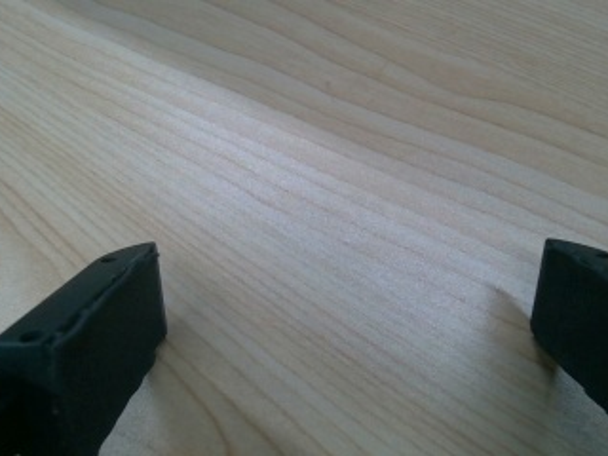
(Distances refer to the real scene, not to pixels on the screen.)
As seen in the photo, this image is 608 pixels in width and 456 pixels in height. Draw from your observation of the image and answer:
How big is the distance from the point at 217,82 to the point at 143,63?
1.37 inches

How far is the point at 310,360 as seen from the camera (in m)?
0.124

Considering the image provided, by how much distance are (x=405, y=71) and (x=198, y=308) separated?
12.5 centimetres

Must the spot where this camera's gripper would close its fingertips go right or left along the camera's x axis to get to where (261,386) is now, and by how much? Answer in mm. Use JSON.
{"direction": "left", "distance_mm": 24}

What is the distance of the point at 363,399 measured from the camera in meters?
0.119

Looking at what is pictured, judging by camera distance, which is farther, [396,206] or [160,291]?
[396,206]

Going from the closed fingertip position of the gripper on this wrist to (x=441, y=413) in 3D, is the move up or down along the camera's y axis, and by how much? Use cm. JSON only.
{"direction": "down", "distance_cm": 4.6}

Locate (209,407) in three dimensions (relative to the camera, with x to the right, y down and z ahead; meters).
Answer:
(-0.027, 0.052, 0.119)

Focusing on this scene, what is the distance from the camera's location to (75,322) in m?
0.065

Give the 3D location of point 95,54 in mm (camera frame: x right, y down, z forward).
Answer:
(-90, -76, 180)

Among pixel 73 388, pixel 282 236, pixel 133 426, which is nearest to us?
pixel 73 388

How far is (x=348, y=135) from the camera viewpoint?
6.21 inches

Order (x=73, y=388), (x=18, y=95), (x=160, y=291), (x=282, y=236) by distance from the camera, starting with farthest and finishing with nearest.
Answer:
(x=18, y=95) → (x=282, y=236) → (x=160, y=291) → (x=73, y=388)

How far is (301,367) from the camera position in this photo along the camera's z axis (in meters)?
0.123

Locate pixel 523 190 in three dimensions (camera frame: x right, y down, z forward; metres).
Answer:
(0.078, -0.013, 0.145)

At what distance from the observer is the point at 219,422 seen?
0.386ft

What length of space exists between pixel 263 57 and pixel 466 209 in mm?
105

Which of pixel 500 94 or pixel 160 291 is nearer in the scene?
pixel 160 291

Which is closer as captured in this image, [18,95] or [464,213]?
[464,213]

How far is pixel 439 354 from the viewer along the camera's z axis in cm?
12.3

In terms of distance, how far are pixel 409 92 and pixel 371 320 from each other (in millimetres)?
95

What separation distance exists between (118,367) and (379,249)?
0.286 ft

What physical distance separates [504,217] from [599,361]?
0.072 meters

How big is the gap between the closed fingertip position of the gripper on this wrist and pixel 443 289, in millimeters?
41

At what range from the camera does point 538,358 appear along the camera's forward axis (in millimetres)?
121

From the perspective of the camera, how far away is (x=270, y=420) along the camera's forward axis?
0.385ft

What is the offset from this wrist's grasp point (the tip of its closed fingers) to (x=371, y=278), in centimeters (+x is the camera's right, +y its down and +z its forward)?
(1.1, 1.0, 2.1)
